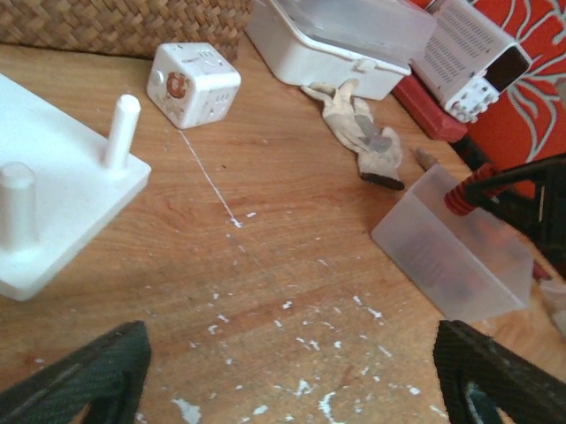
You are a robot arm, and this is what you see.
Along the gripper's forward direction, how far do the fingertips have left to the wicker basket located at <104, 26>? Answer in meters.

Roughly 0.269 meters.

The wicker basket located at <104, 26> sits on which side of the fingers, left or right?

Easy: left.

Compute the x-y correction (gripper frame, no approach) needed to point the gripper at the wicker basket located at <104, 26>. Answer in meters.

It's 0.166 meters to the left and 0.093 meters up.

